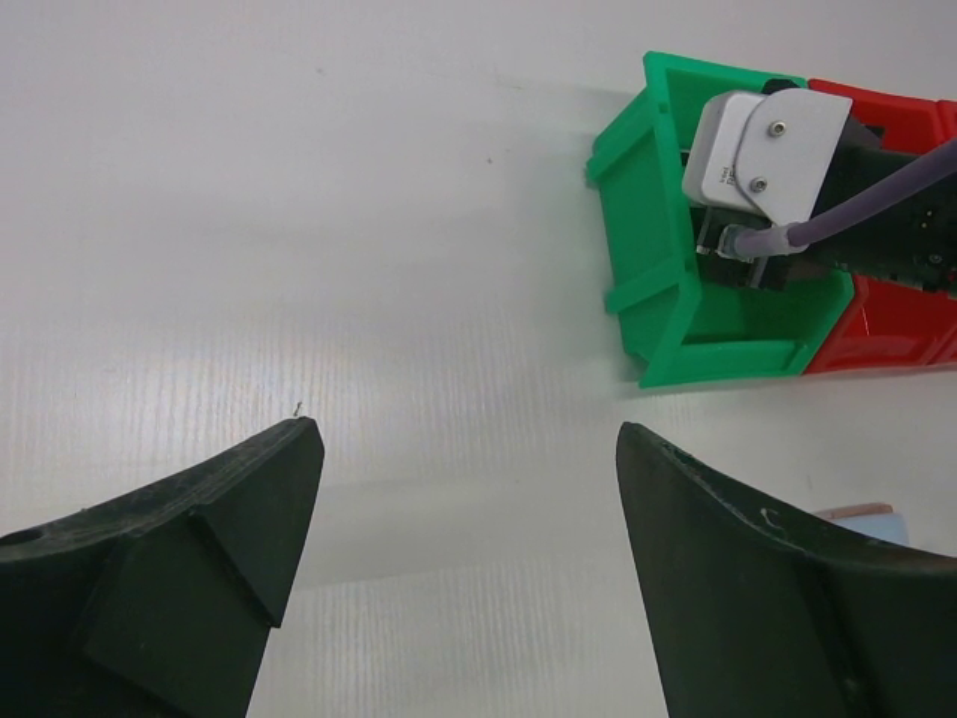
Compute the distance between the fingertips and the green bin @ 652,246. A rough figure will do. Spell it out.
Eight inches

